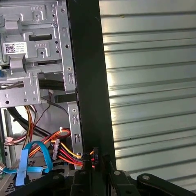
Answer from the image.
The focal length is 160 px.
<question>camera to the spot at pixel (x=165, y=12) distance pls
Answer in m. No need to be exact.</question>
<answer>Approximately 0.40 metres.</answer>
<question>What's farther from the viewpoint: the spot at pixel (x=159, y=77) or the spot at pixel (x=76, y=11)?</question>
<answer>The spot at pixel (x=159, y=77) is further.</answer>
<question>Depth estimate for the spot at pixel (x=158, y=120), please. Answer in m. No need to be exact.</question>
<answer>0.40 metres.</answer>
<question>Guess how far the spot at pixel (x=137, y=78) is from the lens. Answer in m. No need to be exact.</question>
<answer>Roughly 0.38 metres from the viewpoint.</answer>
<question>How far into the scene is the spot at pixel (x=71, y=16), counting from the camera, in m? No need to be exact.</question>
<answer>It's roughly 0.18 metres from the lens.</answer>
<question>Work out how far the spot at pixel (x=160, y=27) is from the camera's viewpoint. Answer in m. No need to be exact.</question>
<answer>Somewhere near 0.39 metres.</answer>
